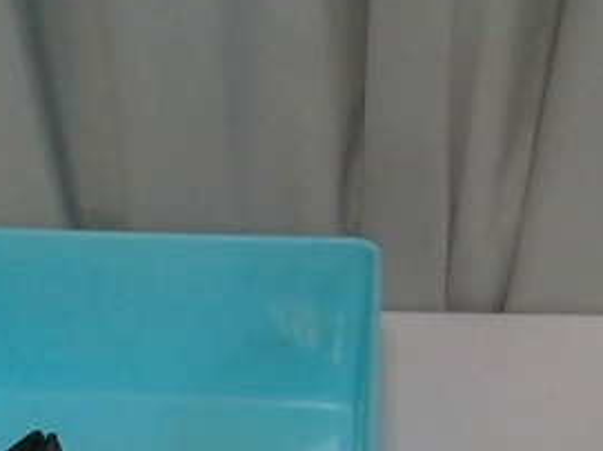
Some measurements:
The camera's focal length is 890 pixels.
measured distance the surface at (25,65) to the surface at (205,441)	21.3 cm.
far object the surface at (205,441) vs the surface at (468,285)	The surface at (468,285).
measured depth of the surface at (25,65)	45.7 cm.
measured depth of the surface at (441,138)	47.5 cm.
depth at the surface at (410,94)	45.9 cm.
